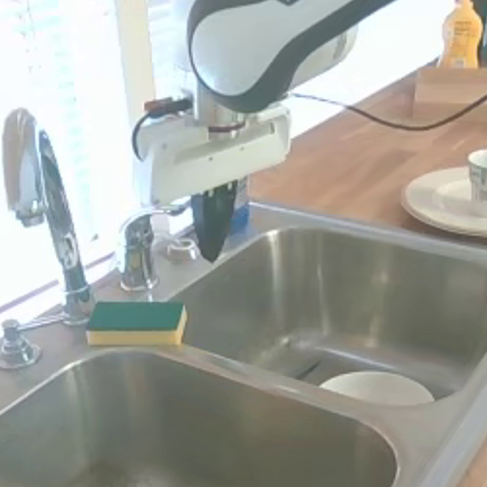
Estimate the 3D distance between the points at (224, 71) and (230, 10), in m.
0.044
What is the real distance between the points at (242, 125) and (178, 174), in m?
0.085
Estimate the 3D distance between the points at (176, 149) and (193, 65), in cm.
13.7
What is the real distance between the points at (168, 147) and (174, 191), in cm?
4.9
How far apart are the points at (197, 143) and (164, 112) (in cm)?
4.9
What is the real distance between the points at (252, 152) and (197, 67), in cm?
21.3
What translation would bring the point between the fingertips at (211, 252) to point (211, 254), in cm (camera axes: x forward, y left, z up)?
-1.5, -0.1, -0.4
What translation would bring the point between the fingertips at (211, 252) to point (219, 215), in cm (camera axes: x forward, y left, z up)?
-3.6, -1.2, 3.6
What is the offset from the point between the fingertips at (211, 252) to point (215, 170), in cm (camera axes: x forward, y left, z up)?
-8.6, -1.1, 7.4
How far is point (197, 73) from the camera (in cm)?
62.6
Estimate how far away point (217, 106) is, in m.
0.742
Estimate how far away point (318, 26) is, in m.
0.570
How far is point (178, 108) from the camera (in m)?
0.745
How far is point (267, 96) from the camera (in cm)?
62.1
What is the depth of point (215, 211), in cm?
84.5
